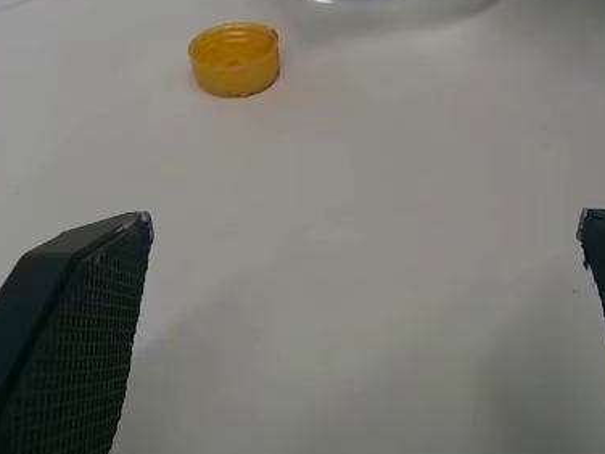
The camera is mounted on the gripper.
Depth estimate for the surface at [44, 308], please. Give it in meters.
0.069
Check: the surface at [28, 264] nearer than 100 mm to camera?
Yep.
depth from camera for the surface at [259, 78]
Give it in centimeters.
20.7
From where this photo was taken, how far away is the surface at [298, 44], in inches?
9.1
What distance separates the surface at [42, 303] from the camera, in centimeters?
6.9
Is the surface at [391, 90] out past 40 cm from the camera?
Nope.
